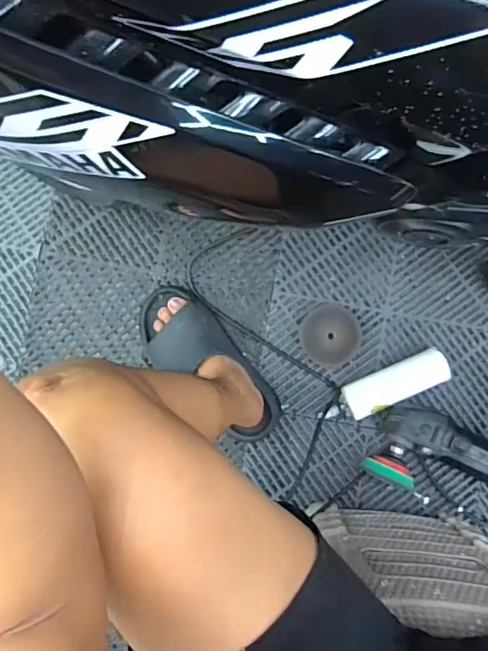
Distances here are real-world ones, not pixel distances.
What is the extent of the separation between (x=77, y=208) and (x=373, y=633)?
775 millimetres

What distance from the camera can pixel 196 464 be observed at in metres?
0.385

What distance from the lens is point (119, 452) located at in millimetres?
350

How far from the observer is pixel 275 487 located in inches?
33.05

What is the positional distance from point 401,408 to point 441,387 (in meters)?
0.106

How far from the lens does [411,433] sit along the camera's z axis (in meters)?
0.753

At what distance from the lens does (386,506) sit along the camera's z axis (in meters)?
0.822

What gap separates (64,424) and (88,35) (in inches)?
8.93

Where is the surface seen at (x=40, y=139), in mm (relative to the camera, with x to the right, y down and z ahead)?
(-98, -91, 256)

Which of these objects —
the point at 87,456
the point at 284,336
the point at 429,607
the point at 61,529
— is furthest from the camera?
the point at 284,336

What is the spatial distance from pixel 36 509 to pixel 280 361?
632mm

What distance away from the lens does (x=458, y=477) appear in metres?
0.820

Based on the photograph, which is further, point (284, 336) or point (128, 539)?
point (284, 336)

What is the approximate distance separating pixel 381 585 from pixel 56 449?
41.9cm

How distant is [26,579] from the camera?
246mm

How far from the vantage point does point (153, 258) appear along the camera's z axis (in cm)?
88.9

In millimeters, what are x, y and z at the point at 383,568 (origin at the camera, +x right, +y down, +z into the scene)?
(159, 275, 566)

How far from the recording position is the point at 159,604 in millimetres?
352

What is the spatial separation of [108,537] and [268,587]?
0.124 m

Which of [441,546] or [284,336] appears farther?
[284,336]

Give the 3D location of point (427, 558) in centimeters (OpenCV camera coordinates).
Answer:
(22.4, 28.3, 60.2)

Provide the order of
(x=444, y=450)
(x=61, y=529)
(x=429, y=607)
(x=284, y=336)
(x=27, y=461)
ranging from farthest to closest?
(x=284, y=336) > (x=444, y=450) > (x=429, y=607) > (x=61, y=529) > (x=27, y=461)

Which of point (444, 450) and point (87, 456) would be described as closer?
point (87, 456)
